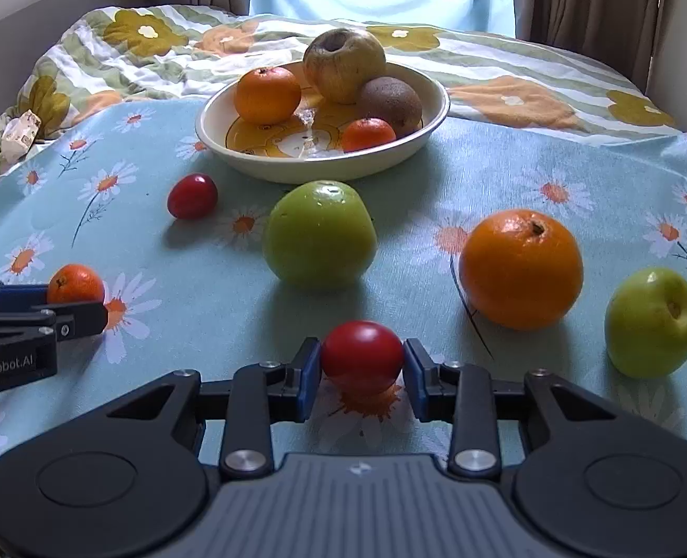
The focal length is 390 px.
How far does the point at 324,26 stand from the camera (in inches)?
40.58

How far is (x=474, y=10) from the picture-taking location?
3.919ft

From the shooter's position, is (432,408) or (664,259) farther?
(664,259)

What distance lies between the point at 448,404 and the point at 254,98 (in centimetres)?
27.6

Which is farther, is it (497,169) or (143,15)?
(143,15)

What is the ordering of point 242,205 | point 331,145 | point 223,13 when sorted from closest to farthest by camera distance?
1. point 242,205
2. point 331,145
3. point 223,13

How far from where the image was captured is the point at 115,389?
168 mm

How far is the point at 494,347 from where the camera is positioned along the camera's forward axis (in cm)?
17.2

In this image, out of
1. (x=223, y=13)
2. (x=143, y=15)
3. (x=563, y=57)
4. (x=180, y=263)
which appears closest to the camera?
(x=180, y=263)

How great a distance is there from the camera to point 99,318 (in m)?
0.173

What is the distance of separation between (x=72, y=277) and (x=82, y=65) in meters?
1.161

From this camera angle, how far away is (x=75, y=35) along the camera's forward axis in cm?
86.0

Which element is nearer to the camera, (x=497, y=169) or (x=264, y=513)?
(x=264, y=513)

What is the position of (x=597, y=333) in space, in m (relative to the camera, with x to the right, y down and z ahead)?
(0.130, 0.030, 0.169)

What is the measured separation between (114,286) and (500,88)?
828mm

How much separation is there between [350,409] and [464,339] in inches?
2.47

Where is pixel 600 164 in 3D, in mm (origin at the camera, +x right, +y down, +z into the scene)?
(213, -92, 263)

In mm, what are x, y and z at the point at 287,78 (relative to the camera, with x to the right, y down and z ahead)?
(-46, -161, 285)

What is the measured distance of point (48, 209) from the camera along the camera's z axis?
27.3cm

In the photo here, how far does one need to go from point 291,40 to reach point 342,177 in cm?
97.4

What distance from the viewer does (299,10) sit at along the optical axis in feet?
4.487

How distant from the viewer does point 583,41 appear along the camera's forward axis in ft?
3.297

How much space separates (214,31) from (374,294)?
1.371 metres
